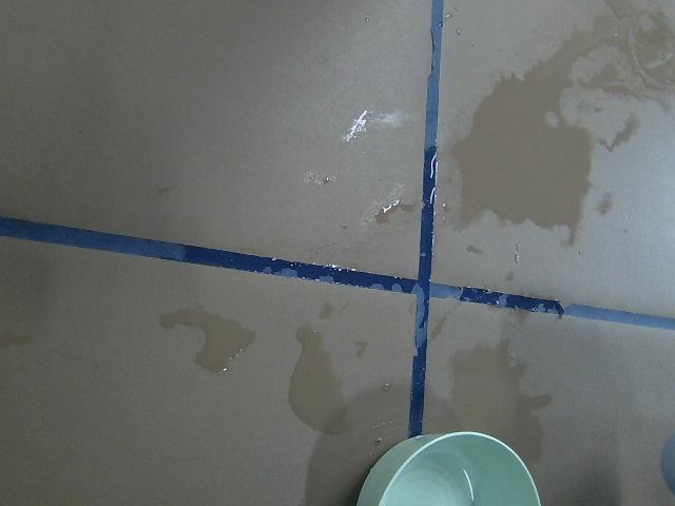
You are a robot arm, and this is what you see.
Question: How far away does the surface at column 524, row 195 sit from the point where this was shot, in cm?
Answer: 38.3 cm

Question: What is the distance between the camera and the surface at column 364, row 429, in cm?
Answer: 30.9 cm

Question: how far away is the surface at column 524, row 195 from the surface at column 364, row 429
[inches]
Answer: 8.5 in

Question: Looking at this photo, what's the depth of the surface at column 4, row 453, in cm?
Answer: 23.6 cm

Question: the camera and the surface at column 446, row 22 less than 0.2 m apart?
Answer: no

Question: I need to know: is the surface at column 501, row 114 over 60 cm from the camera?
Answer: no

